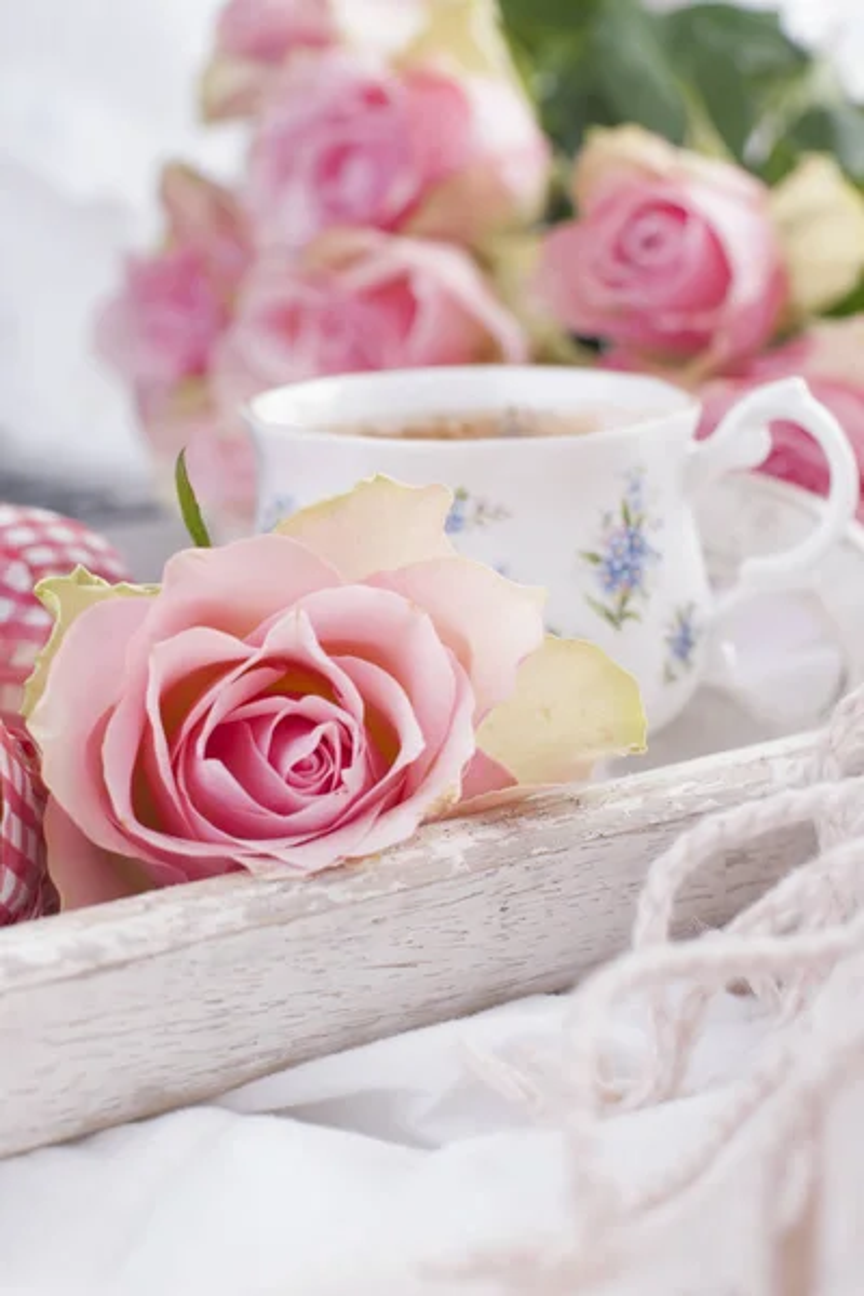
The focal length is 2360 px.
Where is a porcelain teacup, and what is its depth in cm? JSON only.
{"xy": [562, 493], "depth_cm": 42.8}
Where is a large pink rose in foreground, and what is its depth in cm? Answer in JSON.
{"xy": [303, 698], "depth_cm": 35.7}
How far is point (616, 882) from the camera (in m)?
0.37
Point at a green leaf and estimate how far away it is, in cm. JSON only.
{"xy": [191, 506], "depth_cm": 40.3}
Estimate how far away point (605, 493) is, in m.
0.43
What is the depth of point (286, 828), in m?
0.35
